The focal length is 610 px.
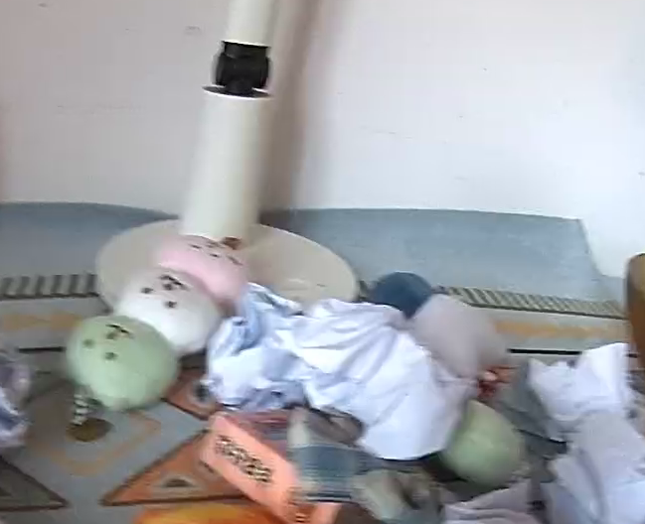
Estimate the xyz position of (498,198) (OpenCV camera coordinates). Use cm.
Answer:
(15.3, -6.1, 52.6)

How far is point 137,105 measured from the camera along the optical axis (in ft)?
1.36

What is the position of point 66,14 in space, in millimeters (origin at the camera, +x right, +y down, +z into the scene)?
(-170, -181, 373)

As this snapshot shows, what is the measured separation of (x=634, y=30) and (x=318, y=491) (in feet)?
1.69

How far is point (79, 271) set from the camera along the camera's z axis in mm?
366

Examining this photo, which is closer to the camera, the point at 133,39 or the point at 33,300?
the point at 33,300

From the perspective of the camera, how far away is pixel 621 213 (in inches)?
22.44

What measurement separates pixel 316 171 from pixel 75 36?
0.683 ft

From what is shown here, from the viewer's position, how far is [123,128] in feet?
1.37

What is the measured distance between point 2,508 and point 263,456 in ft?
0.32

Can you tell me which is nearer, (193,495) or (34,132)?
(193,495)

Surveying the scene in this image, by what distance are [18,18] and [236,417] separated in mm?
327

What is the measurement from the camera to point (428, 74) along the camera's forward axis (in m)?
0.46

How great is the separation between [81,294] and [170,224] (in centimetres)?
9.2

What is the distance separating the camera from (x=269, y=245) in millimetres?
408

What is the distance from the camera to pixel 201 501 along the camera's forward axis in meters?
0.21

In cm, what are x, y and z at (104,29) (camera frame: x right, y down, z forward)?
(-14.5, -16.9, 38.5)

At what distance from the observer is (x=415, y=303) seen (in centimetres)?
32.2

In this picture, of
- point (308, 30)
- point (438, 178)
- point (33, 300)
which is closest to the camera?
point (33, 300)

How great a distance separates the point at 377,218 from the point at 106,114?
22.5 cm

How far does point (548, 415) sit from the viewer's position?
0.27m

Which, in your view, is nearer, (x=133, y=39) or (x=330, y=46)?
(x=133, y=39)

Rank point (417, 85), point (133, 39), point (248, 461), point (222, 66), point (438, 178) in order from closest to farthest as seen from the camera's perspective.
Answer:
point (248, 461)
point (222, 66)
point (133, 39)
point (417, 85)
point (438, 178)
